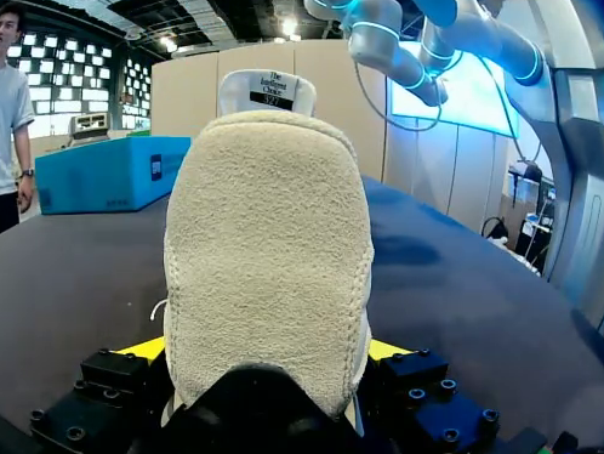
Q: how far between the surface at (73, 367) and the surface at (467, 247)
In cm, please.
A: approx. 47.4 centimeters
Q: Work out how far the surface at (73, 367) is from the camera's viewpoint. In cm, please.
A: approx. 9.0 centimeters
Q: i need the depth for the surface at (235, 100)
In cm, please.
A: approx. 18.1 centimeters
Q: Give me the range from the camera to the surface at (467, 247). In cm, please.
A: approx. 34.2 centimeters
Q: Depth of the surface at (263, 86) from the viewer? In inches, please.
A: approx. 7.0 inches
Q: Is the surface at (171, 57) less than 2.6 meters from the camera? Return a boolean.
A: false
